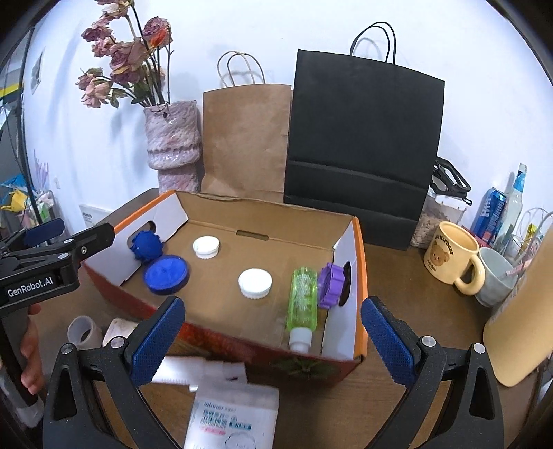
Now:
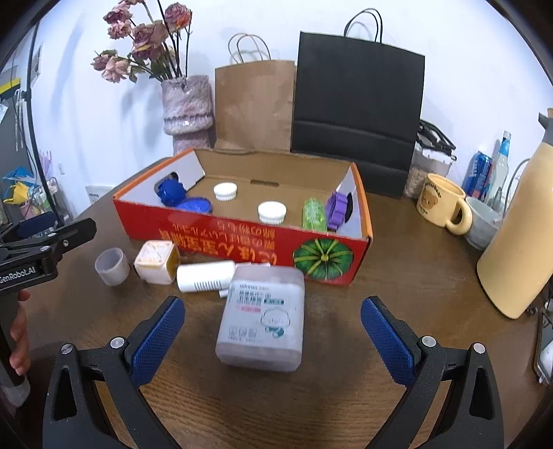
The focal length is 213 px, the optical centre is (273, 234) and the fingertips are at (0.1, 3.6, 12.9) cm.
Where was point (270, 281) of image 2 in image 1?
[238, 402]
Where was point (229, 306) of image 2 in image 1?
[193, 424]
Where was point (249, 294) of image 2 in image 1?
[214, 414]
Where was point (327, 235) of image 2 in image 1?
[310, 356]
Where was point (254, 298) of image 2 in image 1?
[219, 420]
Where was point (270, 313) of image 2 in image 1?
[235, 438]
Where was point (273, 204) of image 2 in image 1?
[258, 272]
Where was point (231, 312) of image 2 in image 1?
[195, 431]
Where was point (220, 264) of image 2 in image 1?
[188, 361]
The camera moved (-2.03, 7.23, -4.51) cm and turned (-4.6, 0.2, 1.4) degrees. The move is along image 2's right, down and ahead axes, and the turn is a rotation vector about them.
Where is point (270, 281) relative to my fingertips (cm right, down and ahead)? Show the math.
Match in image 1: (238, 402)
Lens distortion: too large to triangulate
Depth ≈ 16.9 cm
Right of the camera = (x − centre x) × depth ÷ focal length = (270 − 273) × 16.9 ÷ 213 = -0.2 cm
Down from the camera = (y − centre y) × depth ÷ focal length = (281 − 234) × 16.9 ÷ 213 = 3.7 cm
From the fingertips = (right, down, depth) − fingertips = (-0.2, 3.7, 16.9) − (0.1, 3.6, 12.9) = (-0.3, 0.1, 4.0) cm
If I closed now, would that point be between the fingertips? no
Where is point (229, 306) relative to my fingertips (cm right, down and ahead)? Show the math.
Match in image 1: (193, 424)
Lens distortion: too large to triangulate
Depth ≈ 15.2 cm
Right of the camera ≈ -3.3 cm
Down from the camera ≈ 5.4 cm
From the fingertips = (right, down, depth) − fingertips = (-3.3, 5.4, 15.2) − (0.1, 3.6, 12.9) = (-3.4, 1.8, 2.3) cm
If I closed now, would that point be between the fingertips? no
